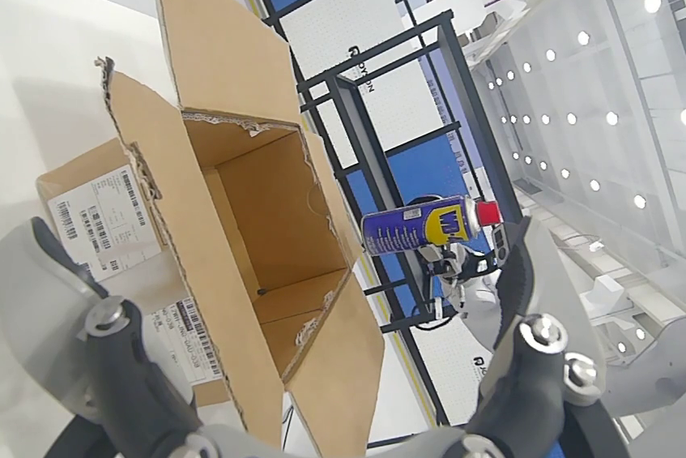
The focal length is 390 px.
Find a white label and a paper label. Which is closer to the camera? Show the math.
White label: at (105, 229), depth ≈ 31.8 cm
Paper label: at (177, 324), depth ≈ 27.4 cm
Depths: 27.4 < 31.8
Answer: paper label
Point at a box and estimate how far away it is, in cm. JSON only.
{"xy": [249, 215], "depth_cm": 62.0}
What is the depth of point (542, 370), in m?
0.075
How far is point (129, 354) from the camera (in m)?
0.071
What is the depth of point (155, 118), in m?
0.206
